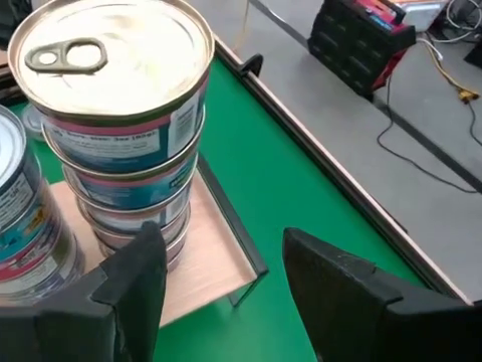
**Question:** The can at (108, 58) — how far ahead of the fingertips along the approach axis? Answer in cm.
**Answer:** The can at (108, 58) is 5.5 cm ahead.

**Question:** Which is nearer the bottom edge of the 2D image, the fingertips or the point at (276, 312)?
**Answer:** The point at (276, 312) is nearer the bottom of the 2D image than the fingertips.

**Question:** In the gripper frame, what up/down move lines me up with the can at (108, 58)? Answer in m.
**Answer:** Shift 0.057 m up.

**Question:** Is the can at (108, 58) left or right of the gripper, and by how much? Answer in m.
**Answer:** That's 0.049 m left.

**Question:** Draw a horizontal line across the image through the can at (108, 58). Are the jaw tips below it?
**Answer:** Yes.

